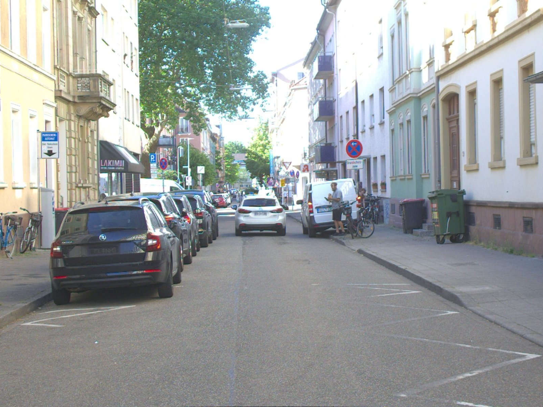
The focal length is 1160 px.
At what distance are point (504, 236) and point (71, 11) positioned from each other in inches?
727

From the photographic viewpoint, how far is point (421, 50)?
37.7 m

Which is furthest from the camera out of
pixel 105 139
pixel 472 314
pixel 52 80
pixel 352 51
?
pixel 352 51

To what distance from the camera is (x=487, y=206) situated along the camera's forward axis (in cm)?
2796

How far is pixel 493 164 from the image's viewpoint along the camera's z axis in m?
27.6

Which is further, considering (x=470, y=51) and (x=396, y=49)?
(x=396, y=49)

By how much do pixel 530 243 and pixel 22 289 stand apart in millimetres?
10393

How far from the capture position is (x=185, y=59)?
3129 inches

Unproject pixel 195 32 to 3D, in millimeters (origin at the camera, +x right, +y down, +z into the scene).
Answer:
(-5122, -11530, 78537)

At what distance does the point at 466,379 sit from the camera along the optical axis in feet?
31.5

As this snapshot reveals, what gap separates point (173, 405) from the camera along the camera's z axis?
859 cm

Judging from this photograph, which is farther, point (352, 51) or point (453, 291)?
point (352, 51)

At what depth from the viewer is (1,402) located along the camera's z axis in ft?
29.6

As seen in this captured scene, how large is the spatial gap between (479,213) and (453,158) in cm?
412

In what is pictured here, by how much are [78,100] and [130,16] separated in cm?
1965

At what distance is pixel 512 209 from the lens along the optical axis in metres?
25.4

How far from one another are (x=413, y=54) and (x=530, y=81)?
52.4 ft

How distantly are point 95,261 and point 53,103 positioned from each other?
61.8ft

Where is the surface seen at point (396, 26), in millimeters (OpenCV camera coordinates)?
(4938, -6913, 45802)

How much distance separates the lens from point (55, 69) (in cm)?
3491

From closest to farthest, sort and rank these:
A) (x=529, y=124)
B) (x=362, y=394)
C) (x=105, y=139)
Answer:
(x=362, y=394) < (x=529, y=124) < (x=105, y=139)

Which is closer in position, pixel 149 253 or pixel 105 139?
pixel 149 253

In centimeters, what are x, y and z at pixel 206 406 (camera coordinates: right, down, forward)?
(-48, 149, 859)
